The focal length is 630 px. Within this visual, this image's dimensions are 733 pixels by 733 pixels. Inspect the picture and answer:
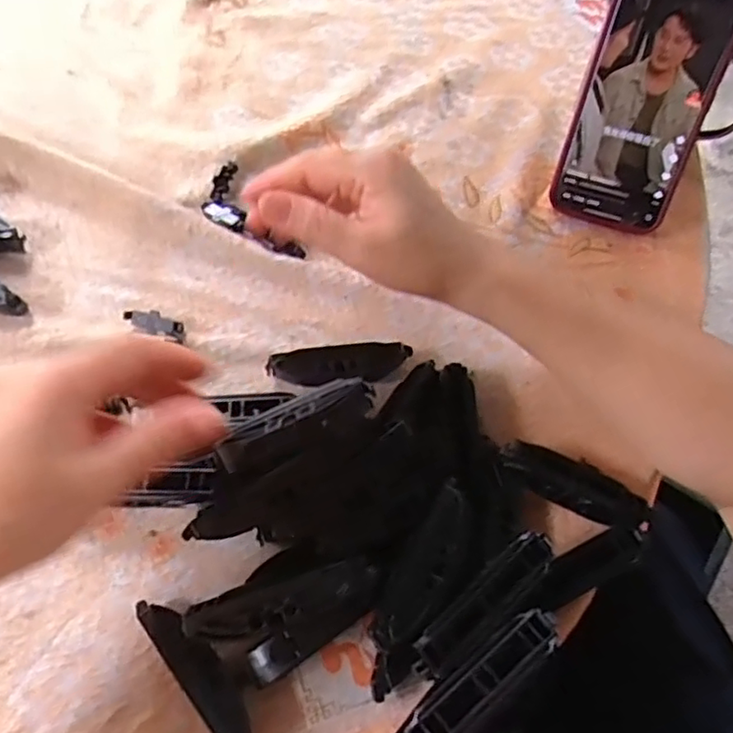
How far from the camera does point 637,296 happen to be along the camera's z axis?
376 millimetres

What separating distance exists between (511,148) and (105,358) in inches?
12.60

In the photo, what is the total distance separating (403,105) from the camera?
1.515ft

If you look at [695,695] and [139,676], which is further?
[695,695]

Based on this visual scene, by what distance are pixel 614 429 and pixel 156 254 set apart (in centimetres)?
29.4

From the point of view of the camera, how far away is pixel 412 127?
45.5 centimetres

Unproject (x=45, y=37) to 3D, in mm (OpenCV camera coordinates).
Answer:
(-251, -258, 497)

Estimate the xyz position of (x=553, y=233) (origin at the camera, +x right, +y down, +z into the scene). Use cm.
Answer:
(12.5, -8.8, 41.2)

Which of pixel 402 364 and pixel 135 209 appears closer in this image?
pixel 402 364

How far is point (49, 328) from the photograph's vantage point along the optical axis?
372mm

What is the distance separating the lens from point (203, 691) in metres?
0.273

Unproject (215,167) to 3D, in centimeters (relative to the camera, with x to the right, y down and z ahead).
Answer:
(-10.1, -13.4, 42.5)

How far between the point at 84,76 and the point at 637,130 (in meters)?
0.399

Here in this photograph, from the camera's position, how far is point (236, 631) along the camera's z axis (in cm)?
27.6

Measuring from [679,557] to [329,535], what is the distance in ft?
1.236

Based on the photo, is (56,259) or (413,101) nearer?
(56,259)

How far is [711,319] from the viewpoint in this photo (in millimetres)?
1311

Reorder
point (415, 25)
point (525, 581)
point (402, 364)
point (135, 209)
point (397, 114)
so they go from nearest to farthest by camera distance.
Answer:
point (525, 581) < point (402, 364) < point (135, 209) < point (397, 114) < point (415, 25)

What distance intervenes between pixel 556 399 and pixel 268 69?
0.336 meters

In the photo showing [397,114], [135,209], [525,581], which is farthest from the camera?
[397,114]

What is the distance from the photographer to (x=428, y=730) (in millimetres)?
253

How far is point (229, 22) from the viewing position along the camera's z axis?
50.5 cm

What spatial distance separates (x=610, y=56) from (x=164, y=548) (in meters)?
0.370
